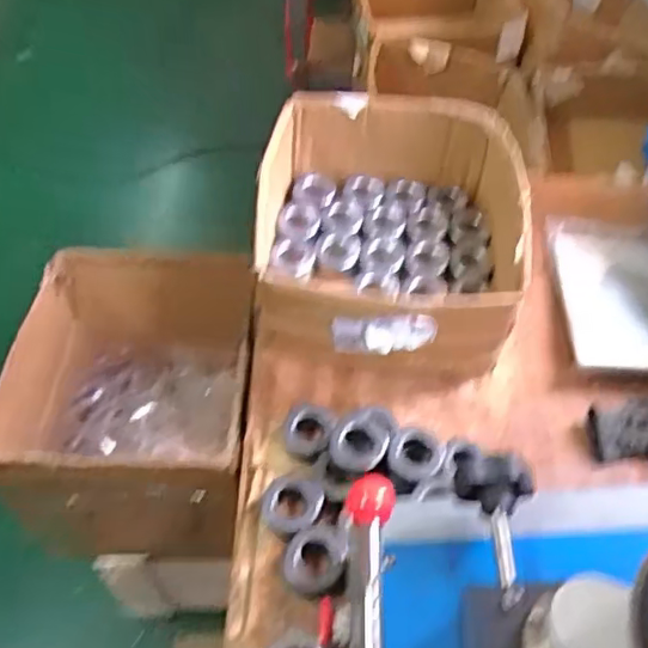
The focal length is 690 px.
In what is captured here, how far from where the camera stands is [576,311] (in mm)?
921

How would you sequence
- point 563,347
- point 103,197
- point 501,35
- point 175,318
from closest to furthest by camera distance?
point 563,347 → point 175,318 → point 501,35 → point 103,197

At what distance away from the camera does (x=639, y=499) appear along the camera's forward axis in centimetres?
57.9

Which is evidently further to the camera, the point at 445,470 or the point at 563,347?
the point at 563,347

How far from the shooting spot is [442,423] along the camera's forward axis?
88.8 cm

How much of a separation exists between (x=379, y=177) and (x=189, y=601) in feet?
2.574

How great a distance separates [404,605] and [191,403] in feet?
1.918

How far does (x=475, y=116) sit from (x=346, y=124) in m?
0.202

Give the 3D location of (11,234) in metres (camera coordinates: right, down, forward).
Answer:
(-0.827, -0.252, 1.925)

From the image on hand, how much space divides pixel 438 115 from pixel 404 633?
26.28 inches

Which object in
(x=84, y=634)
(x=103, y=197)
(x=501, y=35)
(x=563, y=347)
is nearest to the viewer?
(x=563, y=347)

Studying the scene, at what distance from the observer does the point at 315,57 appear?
173.0 cm

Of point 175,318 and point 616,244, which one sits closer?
point 616,244

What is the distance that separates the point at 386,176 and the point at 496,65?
1.598 ft

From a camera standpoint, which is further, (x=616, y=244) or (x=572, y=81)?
(x=572, y=81)

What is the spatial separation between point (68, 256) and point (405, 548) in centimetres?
63.5

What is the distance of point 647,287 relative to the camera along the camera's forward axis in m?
0.964

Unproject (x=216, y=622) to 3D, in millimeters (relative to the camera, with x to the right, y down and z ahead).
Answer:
(-179, 518, 1327)

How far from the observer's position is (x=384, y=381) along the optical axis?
859 millimetres

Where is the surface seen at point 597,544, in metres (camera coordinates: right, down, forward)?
(0.224, 0.175, 0.567)

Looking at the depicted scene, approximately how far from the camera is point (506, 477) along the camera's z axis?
529 millimetres

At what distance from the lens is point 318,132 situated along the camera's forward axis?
1.044 m

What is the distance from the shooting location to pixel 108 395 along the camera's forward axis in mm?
1098
